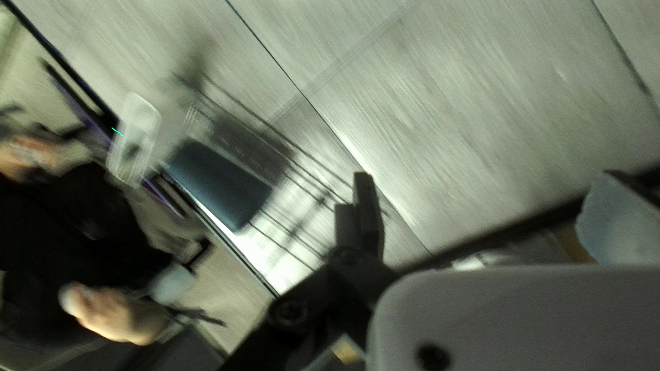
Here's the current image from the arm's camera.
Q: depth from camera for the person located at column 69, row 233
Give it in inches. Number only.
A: 39.8
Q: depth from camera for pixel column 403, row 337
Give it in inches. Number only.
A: 2.9
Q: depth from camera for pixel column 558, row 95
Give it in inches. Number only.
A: 15.9
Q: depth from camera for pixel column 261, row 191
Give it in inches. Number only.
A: 20.8
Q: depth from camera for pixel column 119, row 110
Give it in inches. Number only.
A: 24.8
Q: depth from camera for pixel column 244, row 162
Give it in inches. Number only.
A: 23.3
